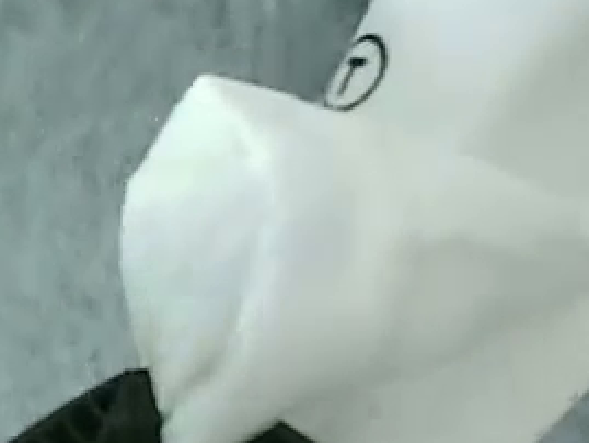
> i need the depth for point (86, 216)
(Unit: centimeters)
Close to 18.7cm.
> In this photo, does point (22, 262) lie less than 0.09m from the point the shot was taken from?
no
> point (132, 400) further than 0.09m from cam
yes
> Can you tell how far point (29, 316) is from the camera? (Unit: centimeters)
19.2cm.
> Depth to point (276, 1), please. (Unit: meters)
It's roughly 0.178m from the lens.
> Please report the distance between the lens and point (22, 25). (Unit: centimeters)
17.8cm, roughly.
